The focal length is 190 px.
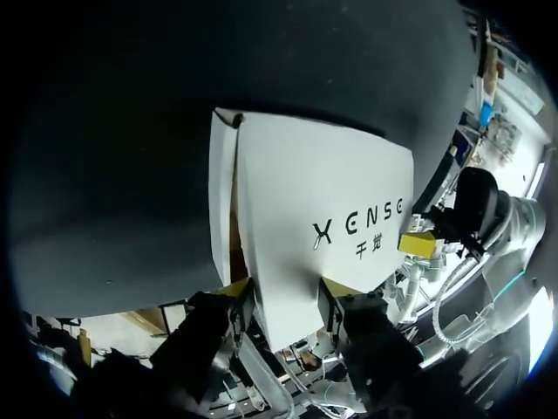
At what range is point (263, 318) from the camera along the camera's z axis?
0.11m

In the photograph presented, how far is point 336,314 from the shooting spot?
7.4 cm

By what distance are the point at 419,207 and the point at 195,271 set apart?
1150 mm

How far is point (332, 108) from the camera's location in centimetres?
12.9

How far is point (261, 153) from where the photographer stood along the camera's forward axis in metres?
0.08

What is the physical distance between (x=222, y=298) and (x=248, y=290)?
19 mm

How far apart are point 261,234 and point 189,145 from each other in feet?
0.23

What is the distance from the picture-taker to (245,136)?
7.7 cm

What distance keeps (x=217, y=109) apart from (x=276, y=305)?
0.399 feet

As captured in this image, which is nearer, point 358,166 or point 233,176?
point 233,176

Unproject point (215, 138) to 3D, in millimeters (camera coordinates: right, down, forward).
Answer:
(-38, -42, 88)

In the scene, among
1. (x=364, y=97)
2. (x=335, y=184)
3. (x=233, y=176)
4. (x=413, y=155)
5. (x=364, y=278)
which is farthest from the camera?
(x=413, y=155)

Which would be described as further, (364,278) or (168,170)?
(364,278)

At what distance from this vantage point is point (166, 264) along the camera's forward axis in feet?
0.47

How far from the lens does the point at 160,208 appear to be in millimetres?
109

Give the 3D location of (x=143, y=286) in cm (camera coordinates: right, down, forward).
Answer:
(-15.6, 7.7, 14.3)

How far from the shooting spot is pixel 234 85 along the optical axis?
83 millimetres

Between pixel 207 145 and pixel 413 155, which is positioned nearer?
pixel 207 145

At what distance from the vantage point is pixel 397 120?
181 mm

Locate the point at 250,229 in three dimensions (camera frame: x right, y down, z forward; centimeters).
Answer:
(-1.7, 0.6, 8.7)

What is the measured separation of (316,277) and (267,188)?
68 millimetres

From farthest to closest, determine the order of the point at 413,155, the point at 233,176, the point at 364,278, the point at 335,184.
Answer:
the point at 413,155
the point at 364,278
the point at 335,184
the point at 233,176

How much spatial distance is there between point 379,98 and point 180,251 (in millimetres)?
246
